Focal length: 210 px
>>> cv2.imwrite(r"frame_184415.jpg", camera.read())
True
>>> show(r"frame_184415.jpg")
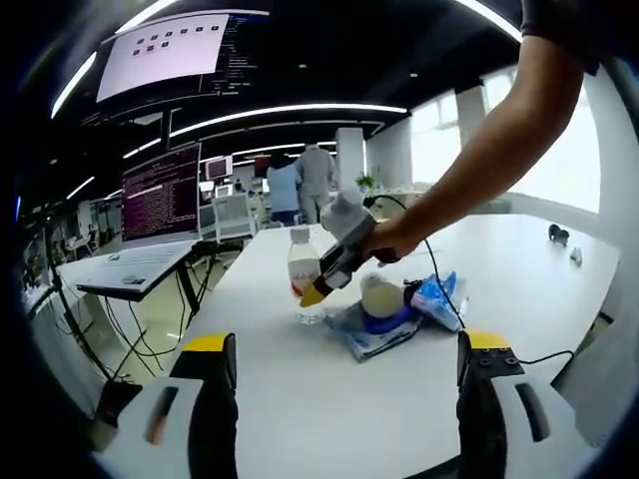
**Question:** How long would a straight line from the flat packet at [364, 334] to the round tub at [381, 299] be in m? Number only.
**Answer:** 0.066

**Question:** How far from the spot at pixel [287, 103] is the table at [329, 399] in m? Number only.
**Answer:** 4.793

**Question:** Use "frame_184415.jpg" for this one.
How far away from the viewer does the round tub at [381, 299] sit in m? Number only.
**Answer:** 0.347

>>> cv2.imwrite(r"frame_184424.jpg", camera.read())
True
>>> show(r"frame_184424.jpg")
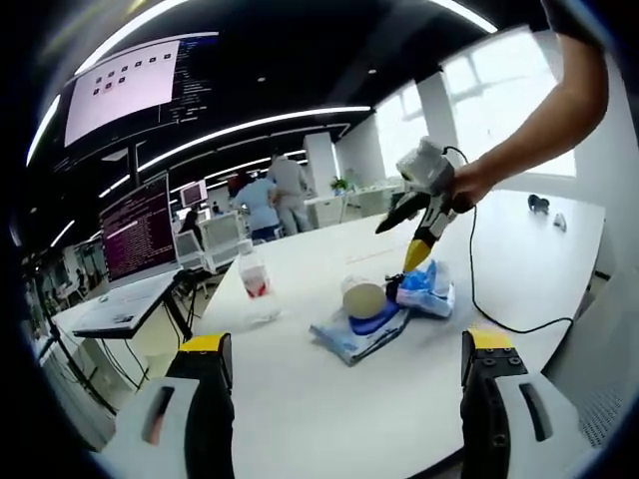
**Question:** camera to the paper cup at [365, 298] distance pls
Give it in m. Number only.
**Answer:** 0.348

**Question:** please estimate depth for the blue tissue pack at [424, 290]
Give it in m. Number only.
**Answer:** 0.331

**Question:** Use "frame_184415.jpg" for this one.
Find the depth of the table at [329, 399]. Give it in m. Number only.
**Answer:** 0.216

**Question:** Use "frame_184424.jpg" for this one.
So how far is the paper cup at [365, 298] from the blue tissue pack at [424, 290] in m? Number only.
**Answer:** 0.101

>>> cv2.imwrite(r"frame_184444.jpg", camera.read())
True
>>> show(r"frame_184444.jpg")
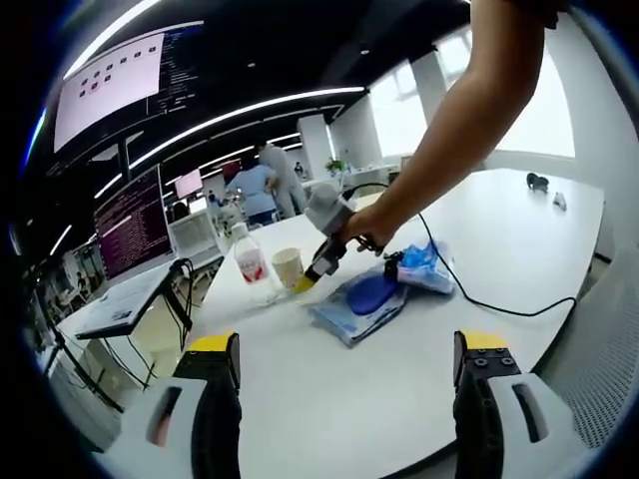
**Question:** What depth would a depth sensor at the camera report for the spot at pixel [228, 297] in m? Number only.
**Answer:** 0.486

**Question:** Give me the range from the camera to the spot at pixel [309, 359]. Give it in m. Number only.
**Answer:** 0.272

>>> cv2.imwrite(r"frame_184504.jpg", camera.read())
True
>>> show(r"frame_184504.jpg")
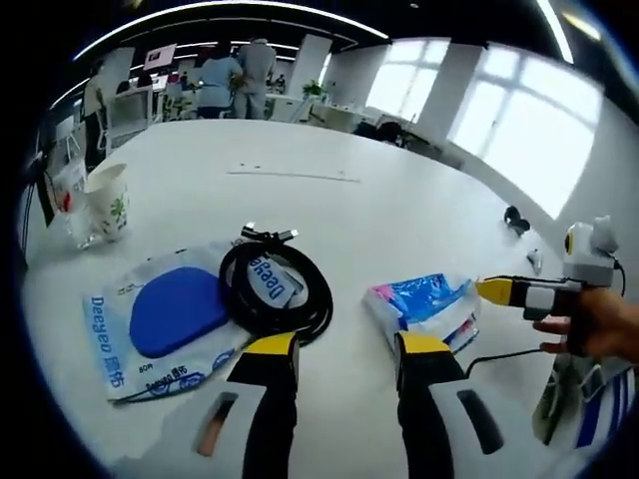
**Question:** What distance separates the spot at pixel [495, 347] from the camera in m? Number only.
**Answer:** 0.212

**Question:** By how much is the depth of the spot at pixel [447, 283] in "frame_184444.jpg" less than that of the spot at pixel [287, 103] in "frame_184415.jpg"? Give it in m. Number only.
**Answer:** 3.296

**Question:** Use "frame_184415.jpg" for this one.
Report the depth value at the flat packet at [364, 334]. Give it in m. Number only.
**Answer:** 0.328

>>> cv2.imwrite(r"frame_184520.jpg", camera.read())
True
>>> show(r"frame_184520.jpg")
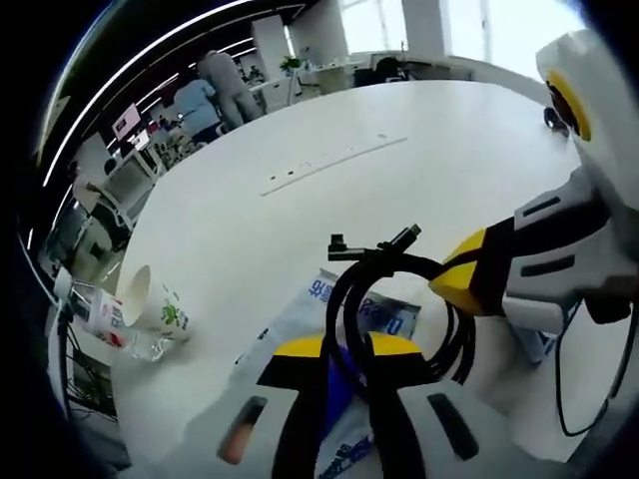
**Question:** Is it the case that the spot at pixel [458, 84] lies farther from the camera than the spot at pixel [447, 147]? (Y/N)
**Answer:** Y

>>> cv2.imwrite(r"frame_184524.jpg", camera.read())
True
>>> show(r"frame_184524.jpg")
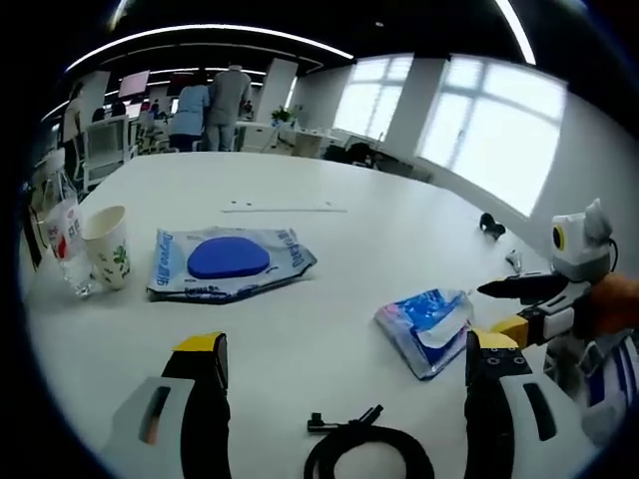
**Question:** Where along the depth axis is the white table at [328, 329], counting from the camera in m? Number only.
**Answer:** 0.220

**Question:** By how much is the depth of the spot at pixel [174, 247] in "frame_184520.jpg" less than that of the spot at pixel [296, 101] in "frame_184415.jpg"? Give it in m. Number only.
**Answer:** 3.296

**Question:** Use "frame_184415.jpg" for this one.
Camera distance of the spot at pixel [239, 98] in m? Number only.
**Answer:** 3.016

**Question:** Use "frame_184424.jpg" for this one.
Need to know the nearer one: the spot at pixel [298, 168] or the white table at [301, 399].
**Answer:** white table at [301, 399]

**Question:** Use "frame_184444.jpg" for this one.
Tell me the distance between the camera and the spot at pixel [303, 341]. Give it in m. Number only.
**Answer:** 0.309

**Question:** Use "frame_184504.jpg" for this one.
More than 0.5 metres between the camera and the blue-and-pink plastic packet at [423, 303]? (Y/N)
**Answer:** N

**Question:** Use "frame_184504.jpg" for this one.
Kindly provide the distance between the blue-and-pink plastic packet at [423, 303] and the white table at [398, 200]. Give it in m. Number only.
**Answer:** 0.294

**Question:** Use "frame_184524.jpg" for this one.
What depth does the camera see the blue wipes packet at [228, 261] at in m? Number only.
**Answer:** 0.240

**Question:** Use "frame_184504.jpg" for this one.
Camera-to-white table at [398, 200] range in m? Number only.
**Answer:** 0.461

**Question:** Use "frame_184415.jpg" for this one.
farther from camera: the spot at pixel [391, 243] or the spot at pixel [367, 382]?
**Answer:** spot at pixel [391, 243]

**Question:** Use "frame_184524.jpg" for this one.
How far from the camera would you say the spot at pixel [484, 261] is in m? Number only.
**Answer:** 0.529

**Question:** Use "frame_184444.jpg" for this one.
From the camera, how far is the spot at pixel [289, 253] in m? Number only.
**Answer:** 0.466

